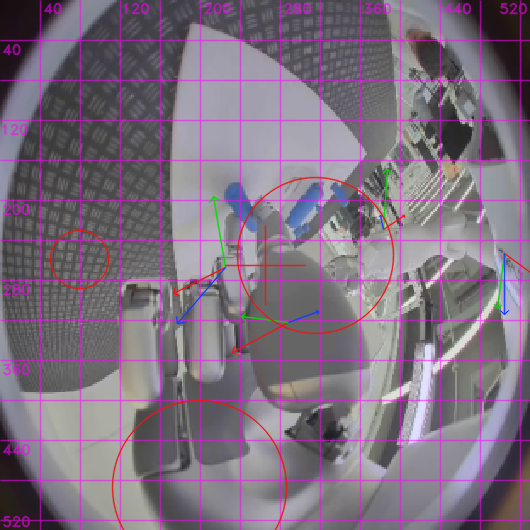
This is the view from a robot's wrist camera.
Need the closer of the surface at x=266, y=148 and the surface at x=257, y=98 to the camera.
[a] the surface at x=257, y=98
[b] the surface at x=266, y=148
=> a
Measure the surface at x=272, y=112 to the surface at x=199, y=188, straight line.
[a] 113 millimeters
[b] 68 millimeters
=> b
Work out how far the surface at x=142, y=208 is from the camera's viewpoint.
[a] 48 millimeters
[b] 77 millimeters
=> b
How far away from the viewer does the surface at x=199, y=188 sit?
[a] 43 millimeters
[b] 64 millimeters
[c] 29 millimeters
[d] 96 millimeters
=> d
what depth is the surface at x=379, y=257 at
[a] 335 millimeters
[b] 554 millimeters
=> a
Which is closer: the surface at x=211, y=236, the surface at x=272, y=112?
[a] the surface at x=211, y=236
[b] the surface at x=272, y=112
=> b
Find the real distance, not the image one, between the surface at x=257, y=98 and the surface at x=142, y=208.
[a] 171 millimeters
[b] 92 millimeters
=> b
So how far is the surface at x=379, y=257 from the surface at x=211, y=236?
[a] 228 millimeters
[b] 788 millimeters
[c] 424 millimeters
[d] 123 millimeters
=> c
